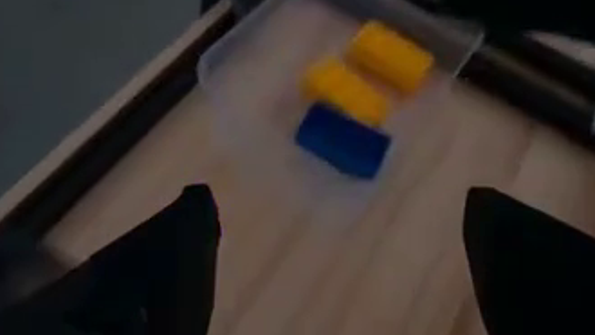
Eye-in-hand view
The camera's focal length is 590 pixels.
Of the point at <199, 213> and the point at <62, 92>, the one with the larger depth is the point at <62, 92>.
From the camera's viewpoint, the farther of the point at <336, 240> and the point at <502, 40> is the point at <502, 40>.
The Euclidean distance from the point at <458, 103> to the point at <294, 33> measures 151 millimetres.
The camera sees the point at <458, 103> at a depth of 488 millimetres.
